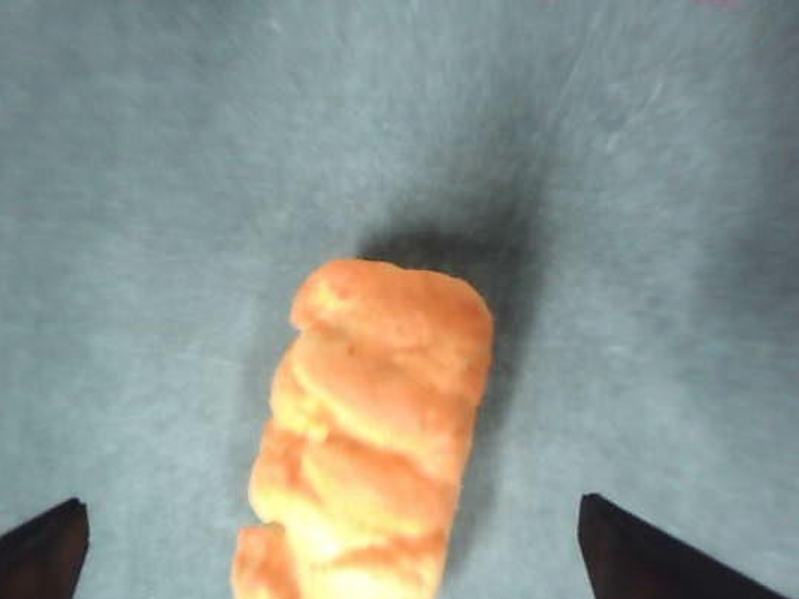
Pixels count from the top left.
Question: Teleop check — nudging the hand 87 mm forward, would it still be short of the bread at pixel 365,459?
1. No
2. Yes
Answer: 1.

